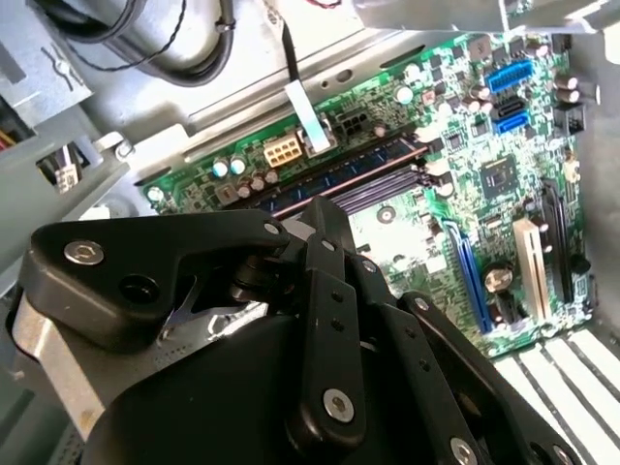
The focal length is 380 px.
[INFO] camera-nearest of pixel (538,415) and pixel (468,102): pixel (538,415)
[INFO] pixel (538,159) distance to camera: 23.1 centimetres
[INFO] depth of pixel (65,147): 20.3 centimetres
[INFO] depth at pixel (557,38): 19.6 centimetres
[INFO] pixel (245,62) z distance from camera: 20.7 centimetres
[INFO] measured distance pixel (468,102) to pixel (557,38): 5.3 centimetres
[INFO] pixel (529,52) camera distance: 19.8 centimetres
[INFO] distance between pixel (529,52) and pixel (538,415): 18.6 centimetres
